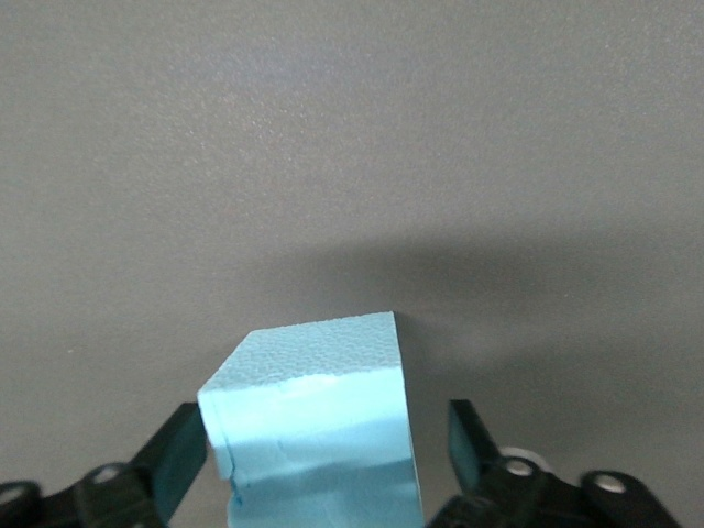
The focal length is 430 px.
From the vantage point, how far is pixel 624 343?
171mm

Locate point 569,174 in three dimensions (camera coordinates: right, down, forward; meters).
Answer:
(0.081, -0.036, 0.161)

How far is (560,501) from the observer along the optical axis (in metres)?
0.101

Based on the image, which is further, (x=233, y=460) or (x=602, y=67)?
(x=602, y=67)

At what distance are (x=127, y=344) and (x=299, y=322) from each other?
0.242 ft

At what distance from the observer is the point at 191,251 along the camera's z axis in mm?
170

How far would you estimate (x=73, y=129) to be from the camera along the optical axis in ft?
0.539

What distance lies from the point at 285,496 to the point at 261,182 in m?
0.109

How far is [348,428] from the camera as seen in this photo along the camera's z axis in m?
0.113

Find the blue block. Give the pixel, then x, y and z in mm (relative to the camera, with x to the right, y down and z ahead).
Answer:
[314,430], at (-11, 43, 114)

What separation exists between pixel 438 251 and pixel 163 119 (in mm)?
118

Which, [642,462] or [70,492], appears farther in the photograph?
[642,462]

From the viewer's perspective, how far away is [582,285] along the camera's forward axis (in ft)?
0.550

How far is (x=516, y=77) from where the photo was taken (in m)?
0.156

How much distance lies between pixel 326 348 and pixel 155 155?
10.1 cm

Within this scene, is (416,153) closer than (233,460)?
No

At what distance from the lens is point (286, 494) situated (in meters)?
0.117

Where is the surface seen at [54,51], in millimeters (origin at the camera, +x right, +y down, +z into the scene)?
(-114, -82, 160)
